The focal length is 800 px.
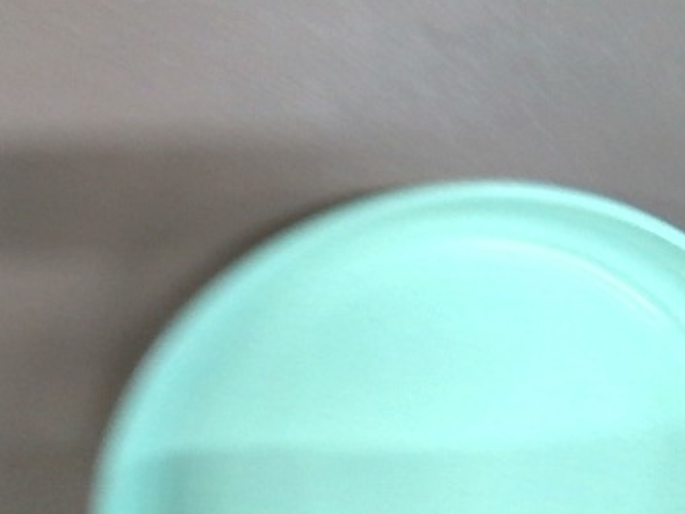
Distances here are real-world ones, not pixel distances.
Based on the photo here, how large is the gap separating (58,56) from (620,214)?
0.474 feet

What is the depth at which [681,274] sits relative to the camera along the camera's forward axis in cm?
21.0

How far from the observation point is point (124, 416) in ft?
0.642

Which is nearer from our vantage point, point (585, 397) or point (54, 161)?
point (54, 161)

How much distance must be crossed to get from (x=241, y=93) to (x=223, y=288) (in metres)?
0.051

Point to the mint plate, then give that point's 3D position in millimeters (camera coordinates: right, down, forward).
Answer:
[474, 445], at (37, 53, 225)

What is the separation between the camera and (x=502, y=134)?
21.7cm

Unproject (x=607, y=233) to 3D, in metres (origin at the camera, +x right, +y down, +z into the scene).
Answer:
(0.065, -0.005, 0.208)

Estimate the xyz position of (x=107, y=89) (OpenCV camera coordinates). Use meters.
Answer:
(-0.060, -0.043, 0.203)

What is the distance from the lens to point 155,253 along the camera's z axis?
0.211m

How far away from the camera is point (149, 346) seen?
214 millimetres

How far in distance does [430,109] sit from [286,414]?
9.0cm

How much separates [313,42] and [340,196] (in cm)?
4.0

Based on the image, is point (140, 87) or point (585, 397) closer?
point (140, 87)

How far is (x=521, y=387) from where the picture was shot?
0.224 meters

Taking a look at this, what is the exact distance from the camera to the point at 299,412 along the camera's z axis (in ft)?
0.715

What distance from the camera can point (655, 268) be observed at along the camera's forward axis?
21.3cm
